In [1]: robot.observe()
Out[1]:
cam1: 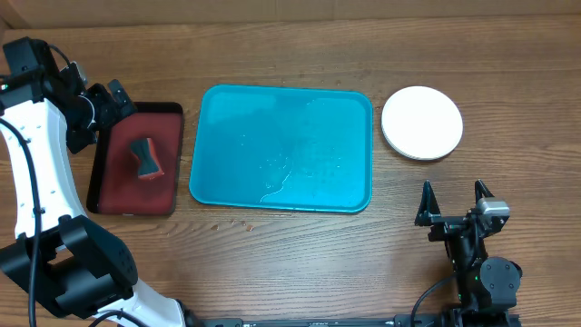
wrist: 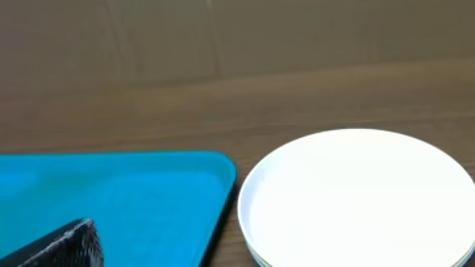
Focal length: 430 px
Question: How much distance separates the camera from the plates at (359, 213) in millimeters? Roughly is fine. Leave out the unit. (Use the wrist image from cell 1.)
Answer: 340

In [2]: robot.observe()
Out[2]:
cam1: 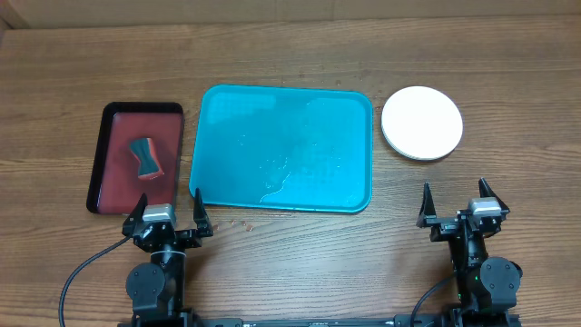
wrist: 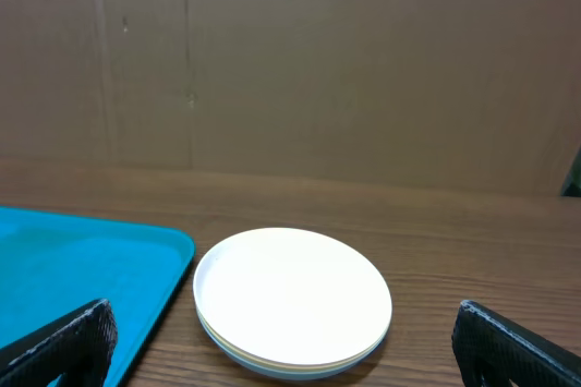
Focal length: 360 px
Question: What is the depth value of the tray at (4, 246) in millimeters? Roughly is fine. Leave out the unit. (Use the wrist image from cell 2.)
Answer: 400

